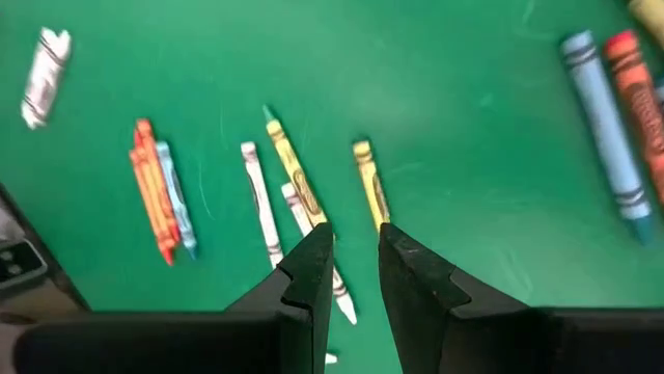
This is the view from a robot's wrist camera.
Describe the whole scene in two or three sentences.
Crayons in white, orange, blue, yellow and red are scattered over a green surface, some side by side and others on their own. Two black gripper fingers reach in from the bottom of the view, near a yellow crayon. Thicker blue and red crayons lie at the right edge, and part of a dark object shows at the lower left.
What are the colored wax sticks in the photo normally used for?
They are normally used for drawing and coloring on paper.
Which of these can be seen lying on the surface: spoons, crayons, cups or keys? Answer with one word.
Crayons
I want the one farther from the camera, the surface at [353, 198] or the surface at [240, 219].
The surface at [240, 219].
